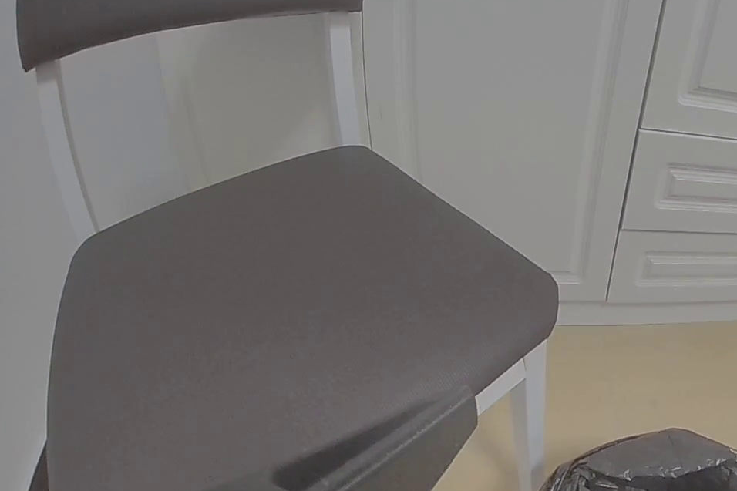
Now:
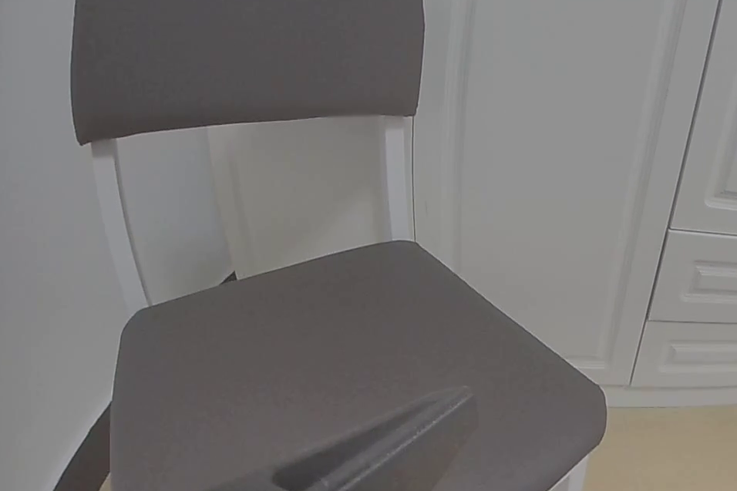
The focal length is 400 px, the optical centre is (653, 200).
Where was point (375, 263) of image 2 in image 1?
[322, 166]
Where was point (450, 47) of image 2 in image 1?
out of view
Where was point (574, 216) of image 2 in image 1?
[538, 115]
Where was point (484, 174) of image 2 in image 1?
[440, 74]
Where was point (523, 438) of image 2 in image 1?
[460, 328]
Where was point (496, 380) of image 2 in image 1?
[435, 269]
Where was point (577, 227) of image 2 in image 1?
[541, 128]
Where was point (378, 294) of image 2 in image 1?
[321, 194]
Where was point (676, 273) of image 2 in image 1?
[649, 177]
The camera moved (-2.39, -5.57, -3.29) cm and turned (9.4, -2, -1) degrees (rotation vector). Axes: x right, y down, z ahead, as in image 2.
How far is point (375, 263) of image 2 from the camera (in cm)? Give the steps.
In image 1: (322, 166)
Lens distortion: too large to triangulate
Depth ≈ 39.8 cm
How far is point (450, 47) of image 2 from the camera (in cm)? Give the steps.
In image 1: out of view, so can't triangulate
Depth ≈ 47.9 cm
